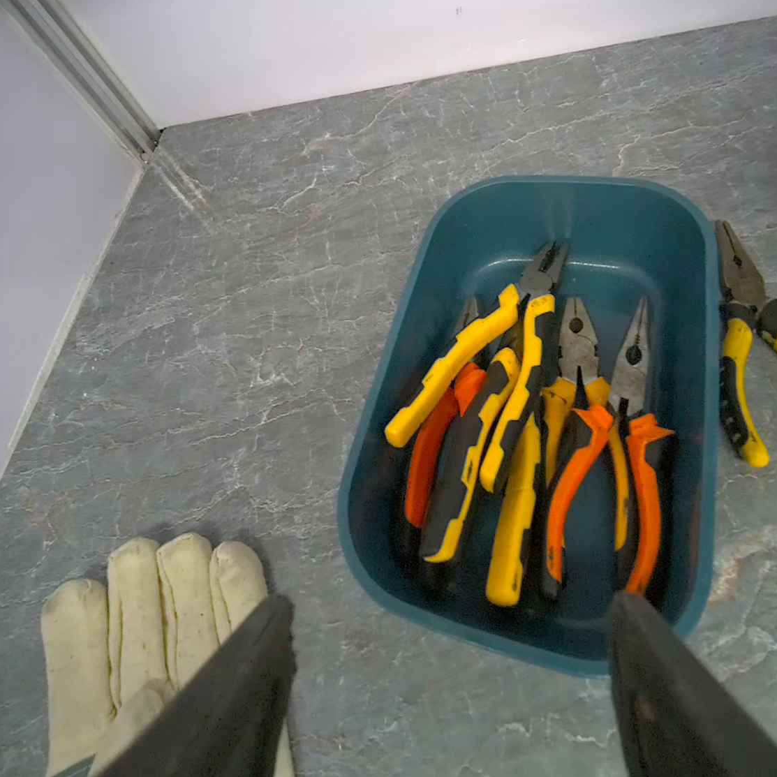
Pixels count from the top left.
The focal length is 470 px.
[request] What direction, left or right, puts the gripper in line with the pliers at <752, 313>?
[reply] right
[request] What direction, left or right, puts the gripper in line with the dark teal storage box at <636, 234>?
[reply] right
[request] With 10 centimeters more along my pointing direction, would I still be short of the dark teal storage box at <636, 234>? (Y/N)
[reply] Y
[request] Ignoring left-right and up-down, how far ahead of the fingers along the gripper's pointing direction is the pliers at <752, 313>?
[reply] roughly 20.3 centimeters
